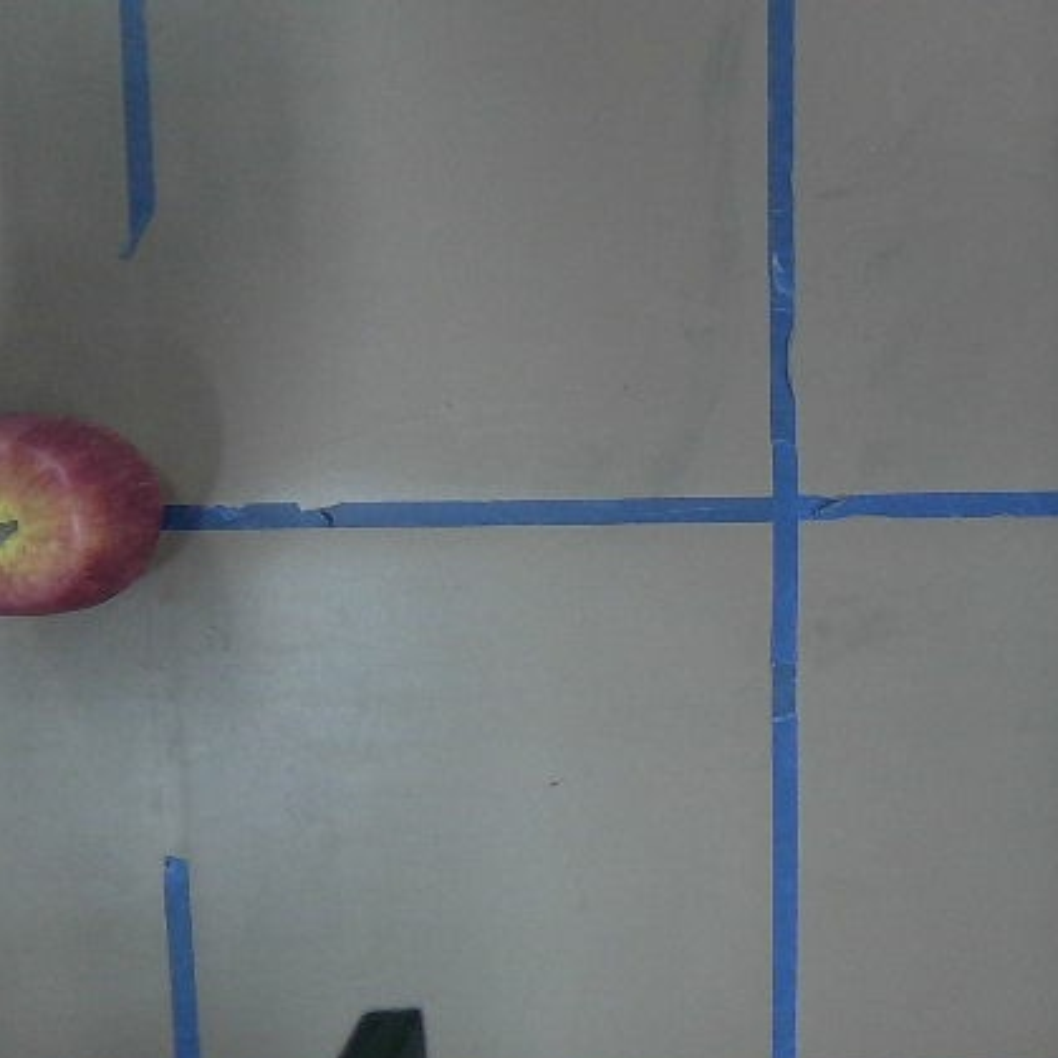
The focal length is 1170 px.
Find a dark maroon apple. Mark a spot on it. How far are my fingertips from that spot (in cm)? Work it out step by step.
Where the fingertips would meet: at (776, 1032), depth: about 16.0 cm
Dark maroon apple: at (31, 511), depth: about 39.5 cm
Ahead = object depth - fingertip depth = 39.5 - 16.0 = 23.5 cm
Right of the fingertips: about -23.4 cm
Down from the fingertips: about -9.1 cm
Straight-line distance = sqrt(ahead^2 + right^2 + down^2) = sqrt(23.5^2 + (-23.4)^2 + (-9.1)^2) = 34.4 cm
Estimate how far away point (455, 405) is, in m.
0.45
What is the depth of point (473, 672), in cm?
46.6
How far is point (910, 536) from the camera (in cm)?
46.4
